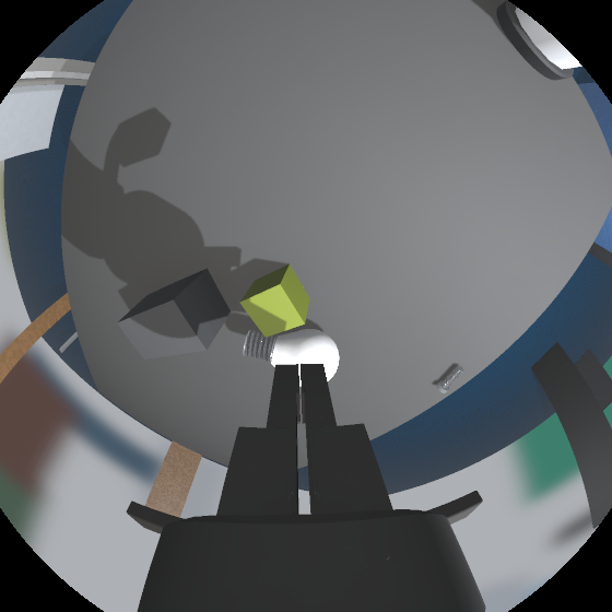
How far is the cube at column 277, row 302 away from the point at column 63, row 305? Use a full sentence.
Measured point to point, the cube at column 277, row 302 and the point at column 63, row 305 are 170.2cm apart.

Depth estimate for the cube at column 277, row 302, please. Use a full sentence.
The cube at column 277, row 302 appears at a camera distance of 15.8cm.

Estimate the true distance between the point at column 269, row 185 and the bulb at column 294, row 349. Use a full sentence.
The segment joining the point at column 269, row 185 and the bulb at column 294, row 349 has a length of 12.6cm.

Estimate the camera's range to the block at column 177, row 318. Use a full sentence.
Relative to the camera, the block at column 177, row 318 sits at a depth of 15.4cm.

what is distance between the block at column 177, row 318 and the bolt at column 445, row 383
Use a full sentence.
In the real scene, the block at column 177, row 318 and the bolt at column 445, row 383 are separated by 28.4cm, point to point.

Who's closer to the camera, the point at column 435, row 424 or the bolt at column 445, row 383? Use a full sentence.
Of the point at column 435, row 424 and the bolt at column 445, row 383, the camera is closer to the bolt at column 445, row 383.

